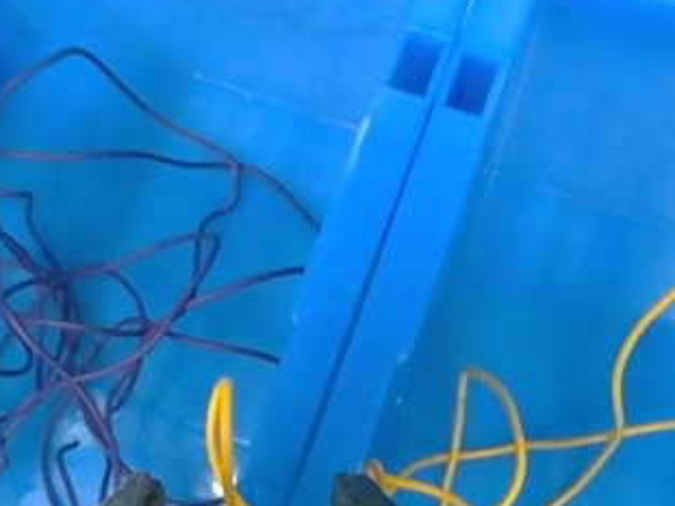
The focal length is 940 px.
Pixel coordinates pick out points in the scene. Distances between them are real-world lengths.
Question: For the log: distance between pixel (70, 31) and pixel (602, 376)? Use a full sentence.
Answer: The 3D distance between pixel (70, 31) and pixel (602, 376) comes to 181 mm.

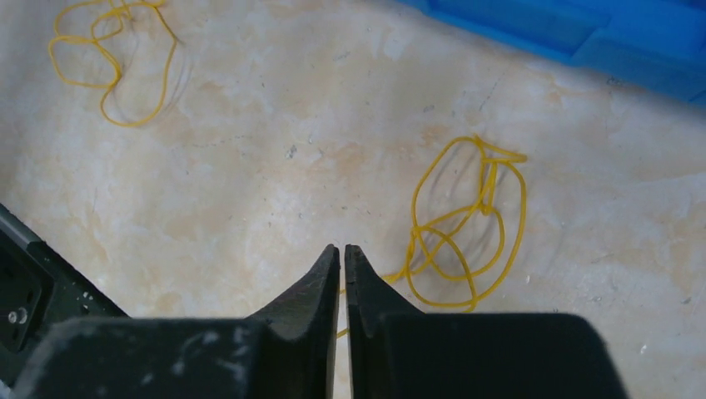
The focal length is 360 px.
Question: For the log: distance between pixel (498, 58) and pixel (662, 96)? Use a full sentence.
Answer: The 3D distance between pixel (498, 58) and pixel (662, 96) comes to 72 mm.

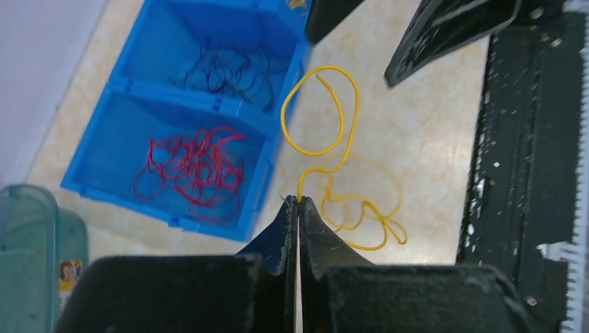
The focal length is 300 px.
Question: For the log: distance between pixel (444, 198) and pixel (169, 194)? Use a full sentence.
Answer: The 3D distance between pixel (444, 198) and pixel (169, 194) comes to 401 mm.

